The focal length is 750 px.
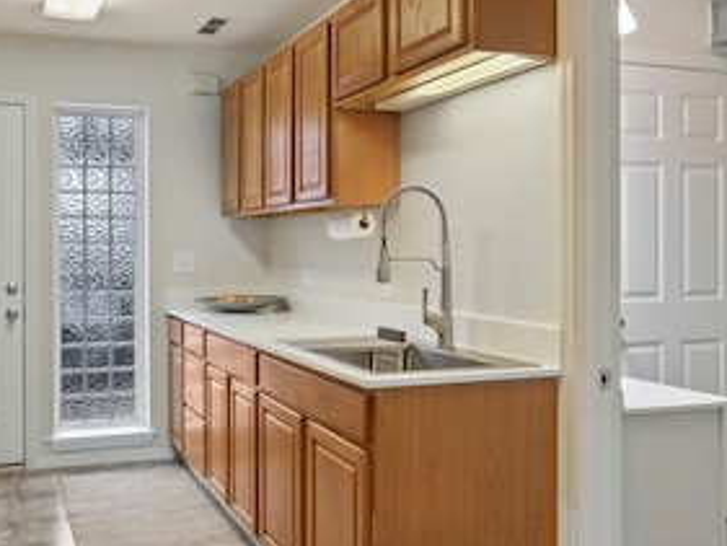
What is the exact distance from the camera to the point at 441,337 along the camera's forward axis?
9.13 ft

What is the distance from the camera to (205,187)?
451 centimetres

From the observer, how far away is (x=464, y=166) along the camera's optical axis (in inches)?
110

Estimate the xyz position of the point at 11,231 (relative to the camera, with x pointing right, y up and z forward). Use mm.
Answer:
(-2012, 236, 4003)

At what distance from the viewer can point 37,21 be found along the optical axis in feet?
12.4

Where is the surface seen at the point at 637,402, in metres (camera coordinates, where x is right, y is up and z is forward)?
(0.82, -0.39, 2.50)

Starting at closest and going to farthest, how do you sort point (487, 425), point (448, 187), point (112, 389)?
point (487, 425)
point (448, 187)
point (112, 389)

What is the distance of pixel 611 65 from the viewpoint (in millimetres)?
2300

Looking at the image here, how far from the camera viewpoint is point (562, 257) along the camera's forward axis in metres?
2.31

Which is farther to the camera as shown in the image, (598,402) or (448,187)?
(448,187)

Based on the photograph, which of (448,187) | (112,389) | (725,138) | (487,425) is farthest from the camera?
(112,389)

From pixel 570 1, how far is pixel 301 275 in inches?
93.0

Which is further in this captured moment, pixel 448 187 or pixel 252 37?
pixel 252 37

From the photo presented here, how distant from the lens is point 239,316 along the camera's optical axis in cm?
401

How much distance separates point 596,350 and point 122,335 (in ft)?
9.98

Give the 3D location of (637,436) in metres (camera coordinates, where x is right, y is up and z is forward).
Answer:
(0.80, -0.49, 2.44)

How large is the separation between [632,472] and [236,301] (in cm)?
241

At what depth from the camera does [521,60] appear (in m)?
2.37

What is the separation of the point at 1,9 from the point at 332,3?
1.69 metres

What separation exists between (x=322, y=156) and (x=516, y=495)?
1578 mm

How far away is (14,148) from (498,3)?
9.63 ft

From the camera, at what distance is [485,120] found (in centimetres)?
268

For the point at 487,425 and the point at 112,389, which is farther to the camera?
the point at 112,389
